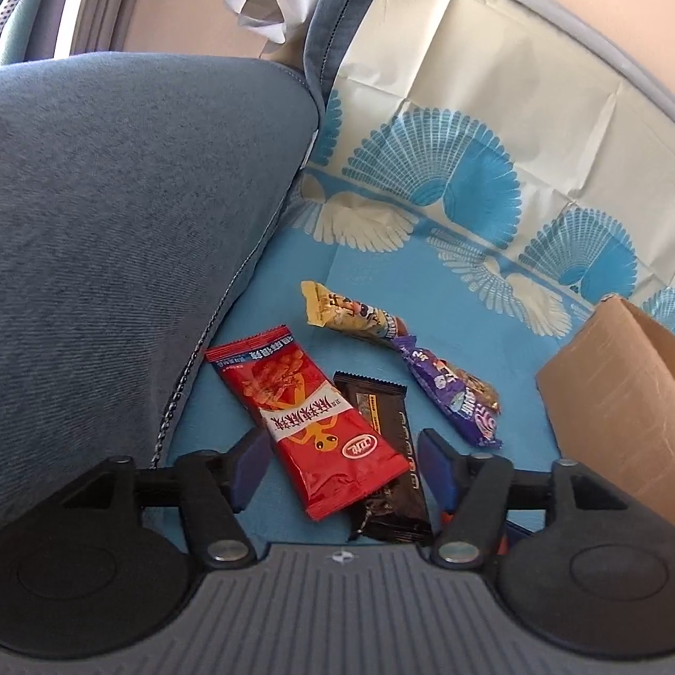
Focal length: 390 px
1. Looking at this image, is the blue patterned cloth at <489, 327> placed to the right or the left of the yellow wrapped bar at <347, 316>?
Right.
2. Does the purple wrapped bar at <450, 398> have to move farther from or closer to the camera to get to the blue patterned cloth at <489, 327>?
Farther.
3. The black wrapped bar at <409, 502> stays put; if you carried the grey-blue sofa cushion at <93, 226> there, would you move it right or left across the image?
Right.
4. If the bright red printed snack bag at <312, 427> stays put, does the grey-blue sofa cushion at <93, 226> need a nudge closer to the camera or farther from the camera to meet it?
Farther.
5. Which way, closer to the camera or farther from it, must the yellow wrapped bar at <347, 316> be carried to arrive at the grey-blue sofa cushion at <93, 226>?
Closer.
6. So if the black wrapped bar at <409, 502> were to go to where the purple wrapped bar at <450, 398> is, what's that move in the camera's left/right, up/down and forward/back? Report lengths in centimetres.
Right: 4.3 centimetres, then up: 4.9 centimetres, then forward: 7.9 centimetres.
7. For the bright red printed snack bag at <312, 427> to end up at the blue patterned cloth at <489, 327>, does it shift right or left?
Right.
